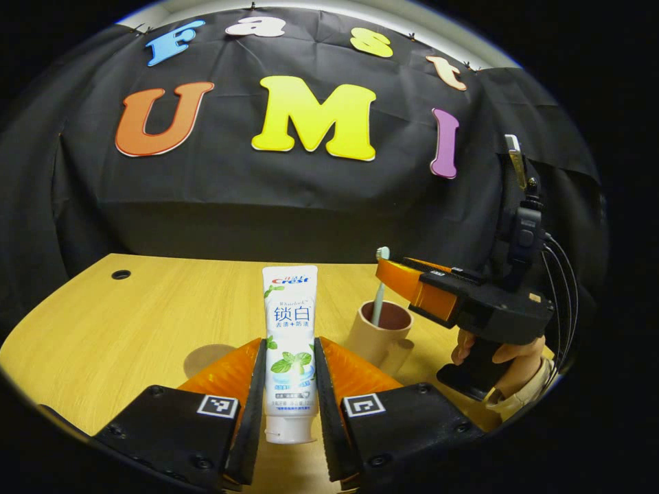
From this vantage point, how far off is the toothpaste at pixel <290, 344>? approx. 116 mm
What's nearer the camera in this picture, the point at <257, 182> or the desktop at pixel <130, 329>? the desktop at pixel <130, 329>
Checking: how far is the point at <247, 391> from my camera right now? approx. 74 mm
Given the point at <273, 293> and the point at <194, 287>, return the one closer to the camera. the point at <273, 293>
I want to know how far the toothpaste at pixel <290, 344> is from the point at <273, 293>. approx. 37 mm
